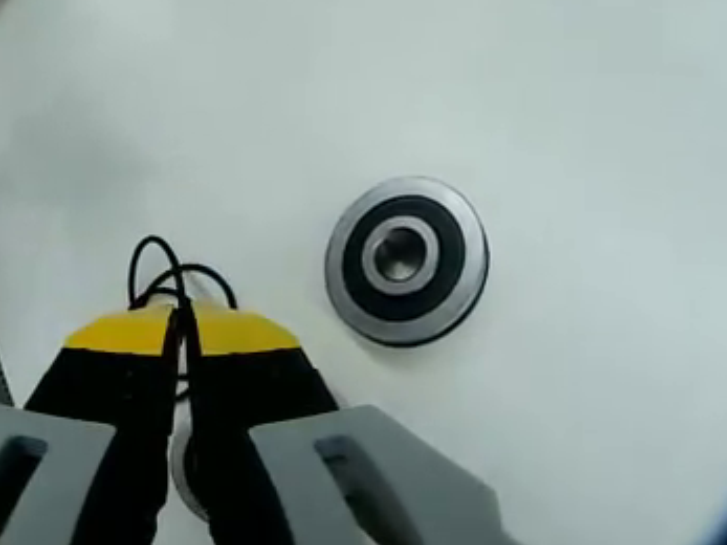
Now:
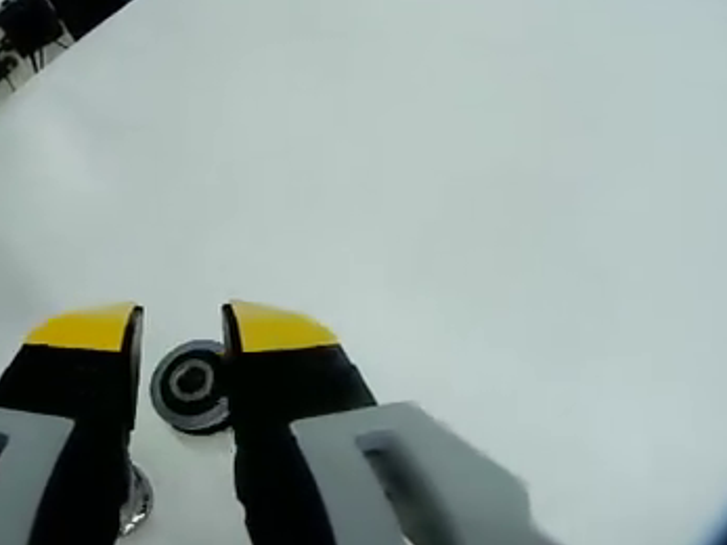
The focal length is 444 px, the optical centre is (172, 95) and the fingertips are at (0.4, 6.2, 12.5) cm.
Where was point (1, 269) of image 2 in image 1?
[67, 128]
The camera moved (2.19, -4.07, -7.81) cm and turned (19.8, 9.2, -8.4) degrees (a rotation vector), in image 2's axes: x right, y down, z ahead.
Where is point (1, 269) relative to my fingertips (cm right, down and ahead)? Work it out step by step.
Match in image 1: (67, 128)
Lens distortion: too large to triangulate
Depth by eye ~ 30.2 cm
Right of the camera ~ -13.1 cm
Down from the camera ~ 13.3 cm
From the fingertips = (right, down, depth) - fingertips = (-13.1, 13.3, 30.2) - (0.4, 6.2, 12.5) = (-13.5, 7.1, 17.7) cm
Would the fingertips close on that exact spot? no
